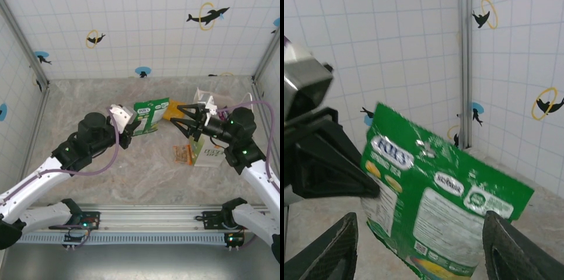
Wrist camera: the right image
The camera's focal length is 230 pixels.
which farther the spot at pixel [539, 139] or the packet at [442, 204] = the spot at pixel [539, 139]
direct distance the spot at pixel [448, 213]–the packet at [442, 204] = 0.3 inches
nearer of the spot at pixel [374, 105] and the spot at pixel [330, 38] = the spot at pixel [330, 38]
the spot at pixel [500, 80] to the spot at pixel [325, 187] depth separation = 21.5 inches
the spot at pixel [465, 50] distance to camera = 33.1 inches
